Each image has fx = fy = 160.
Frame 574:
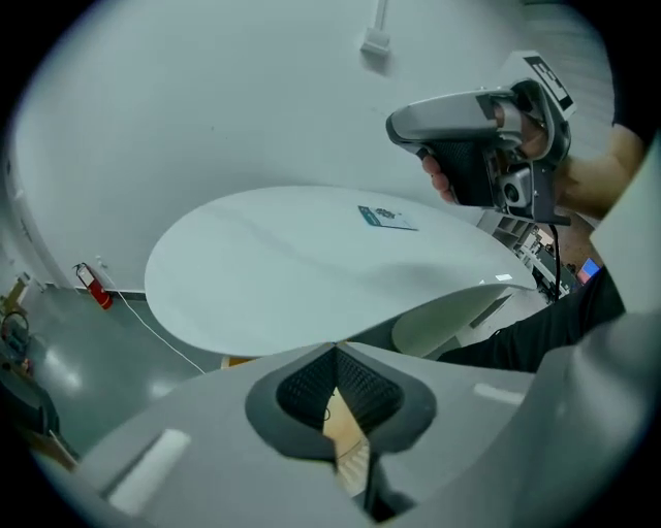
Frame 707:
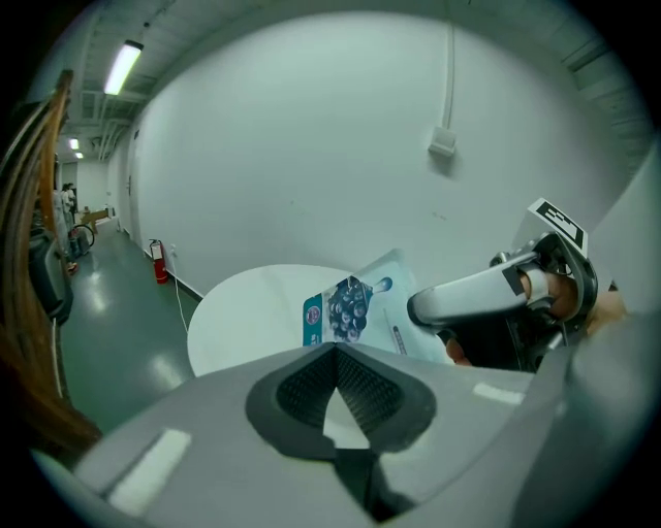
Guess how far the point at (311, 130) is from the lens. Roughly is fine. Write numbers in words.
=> fifty centimetres
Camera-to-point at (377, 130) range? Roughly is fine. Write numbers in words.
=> forty-four centimetres
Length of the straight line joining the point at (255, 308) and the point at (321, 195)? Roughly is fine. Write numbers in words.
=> forty-seven centimetres
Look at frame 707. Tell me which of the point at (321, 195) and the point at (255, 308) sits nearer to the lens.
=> the point at (255, 308)
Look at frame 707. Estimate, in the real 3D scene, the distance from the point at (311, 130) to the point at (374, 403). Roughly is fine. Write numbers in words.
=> seventy-six centimetres
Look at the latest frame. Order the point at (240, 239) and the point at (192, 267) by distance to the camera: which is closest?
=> the point at (240, 239)
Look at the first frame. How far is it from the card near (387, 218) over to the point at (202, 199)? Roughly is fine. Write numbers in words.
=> seventy centimetres
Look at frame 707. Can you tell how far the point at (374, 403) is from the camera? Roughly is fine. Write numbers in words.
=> seven centimetres
